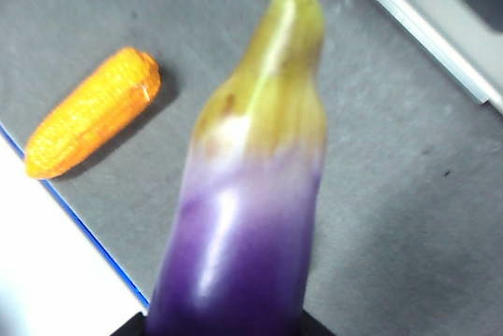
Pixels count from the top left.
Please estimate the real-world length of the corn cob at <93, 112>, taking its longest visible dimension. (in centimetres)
It comes to about 13.9 cm.
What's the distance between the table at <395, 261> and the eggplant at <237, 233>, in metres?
0.285 m or so.
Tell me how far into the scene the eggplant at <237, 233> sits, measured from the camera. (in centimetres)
The camera is 9.5 cm from the eggplant at <237, 233>.
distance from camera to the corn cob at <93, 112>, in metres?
Roughly 0.330 m from the viewpoint.
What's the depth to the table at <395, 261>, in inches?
Maybe 13.5 in.
